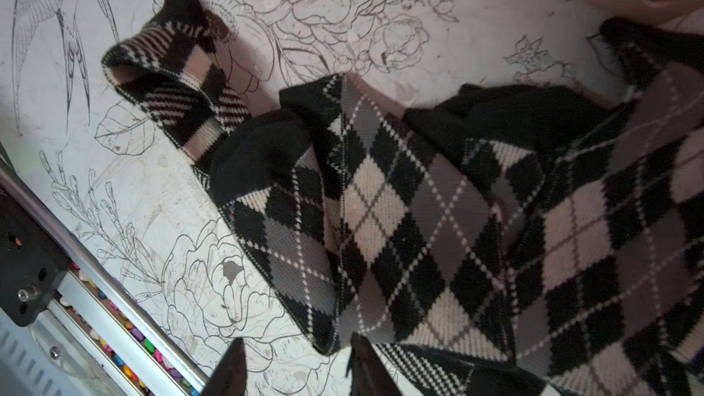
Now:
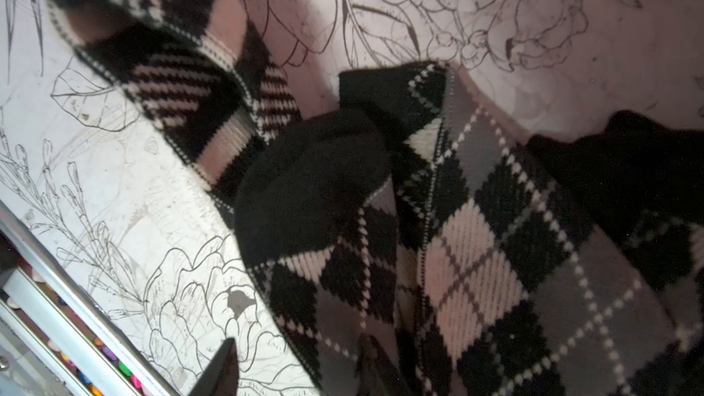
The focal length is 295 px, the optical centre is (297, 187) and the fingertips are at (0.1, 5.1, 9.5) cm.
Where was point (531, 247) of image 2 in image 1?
[404, 175]
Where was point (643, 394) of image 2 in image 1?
[482, 256]
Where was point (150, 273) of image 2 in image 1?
[165, 258]
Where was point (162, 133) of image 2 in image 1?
[162, 129]
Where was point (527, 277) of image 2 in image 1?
[405, 196]
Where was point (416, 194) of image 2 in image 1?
[337, 160]
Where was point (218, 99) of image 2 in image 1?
[196, 111]
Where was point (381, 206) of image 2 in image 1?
[306, 165]
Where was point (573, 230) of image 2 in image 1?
[423, 158]
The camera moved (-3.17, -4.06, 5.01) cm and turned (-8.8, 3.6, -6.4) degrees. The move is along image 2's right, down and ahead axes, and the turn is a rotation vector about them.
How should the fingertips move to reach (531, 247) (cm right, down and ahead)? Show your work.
Same point in image 1: (404, 175)
Lens distortion: small
With the camera's turn undone = (404, 175) rotated by (8.8, -3.6, 6.4) degrees = (388, 141)
Parallax in x = 388 - 531 = -143 px
Pixels from centre = 388 - 297 = 91 px
Depth = (focal length * move right - pixels from centre * move ahead) / parallax = (295 * (-3.17) - 91 * 5.01) / (-143) = (-935.15 - 455.91) / (-143) = -1391.06 / (-143) = 9.7 cm
Right of the camera ≈ 7.7 cm
Down from the camera ≈ 1.8 cm
From the fingertips = (right, down, depth) - fingertips = (7.7, 1.8, 9.7) - (0.1, 5.1, 9.5) = (7.6, -3.3, 0.2) cm
If I closed now, would that point be between the fingertips? no
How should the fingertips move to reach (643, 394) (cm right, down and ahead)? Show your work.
Same point in image 1: (482, 256)
Lens distortion: small
With the camera's turn undone = (482, 256) rotated by (8.8, -3.6, 6.4) degrees = (447, 226)
Parallax in x = 447 - 643 = -196 px
Pixels from centre = 447 - 297 = 150 px
Depth = (focal length * move right - pixels from centre * move ahead) / parallax = (295 * (-3.17) - 150 * 5.01) / (-196) = (-935.15 - 751.5) / (-196) = -1686.65 / (-196) = 8.6 cm
Right of the camera ≈ 10.1 cm
Down from the camera ≈ 5.6 cm
From the fingertips = (right, down, depth) - fingertips = (10.1, 5.6, 8.6) - (0.1, 5.1, 9.5) = (10.0, 0.5, -0.9) cm
If I closed now, would that point be between the fingertips? no
